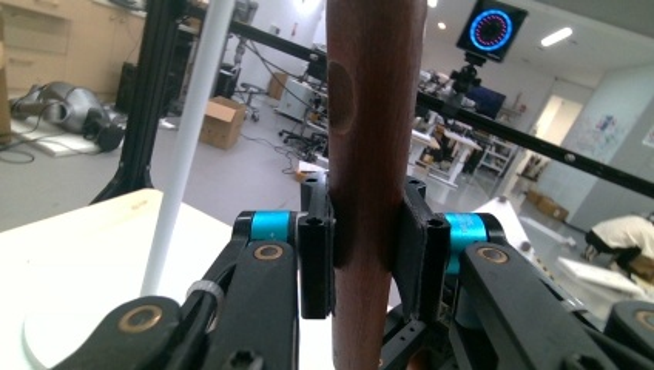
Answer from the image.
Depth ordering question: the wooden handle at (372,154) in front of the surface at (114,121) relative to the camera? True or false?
True.
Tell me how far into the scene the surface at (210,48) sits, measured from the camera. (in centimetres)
29.4 centimetres.
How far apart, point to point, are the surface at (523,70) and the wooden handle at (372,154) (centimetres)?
590.9 centimetres.
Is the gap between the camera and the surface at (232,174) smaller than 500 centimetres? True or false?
True.
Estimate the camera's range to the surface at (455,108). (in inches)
37.3 inches.
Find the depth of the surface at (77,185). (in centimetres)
166.9 centimetres.
